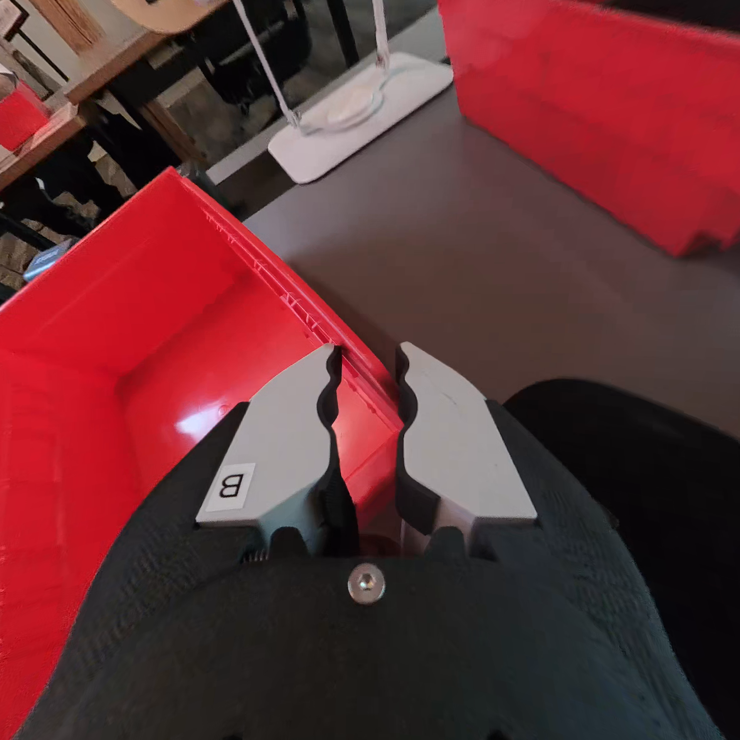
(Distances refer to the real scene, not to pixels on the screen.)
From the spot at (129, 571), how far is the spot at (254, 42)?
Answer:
Just about 472 millimeters.
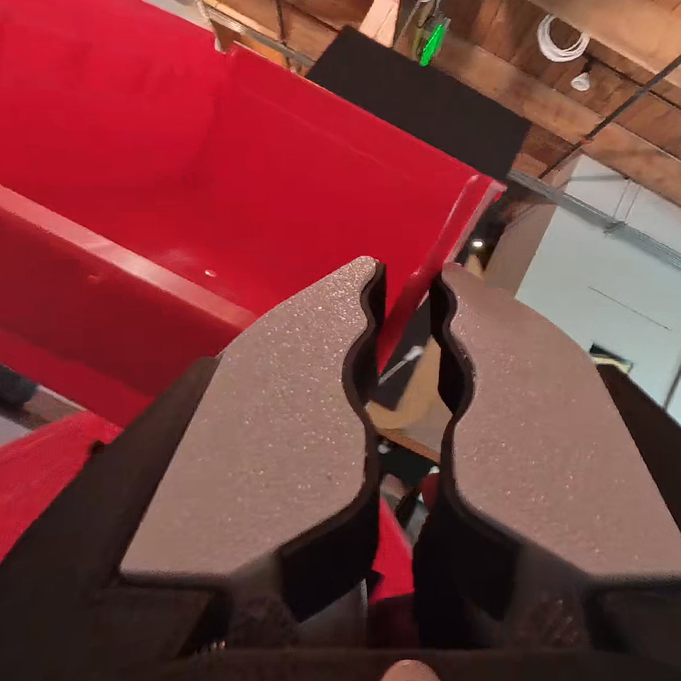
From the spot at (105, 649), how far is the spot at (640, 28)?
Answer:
Just about 3841 millimeters.
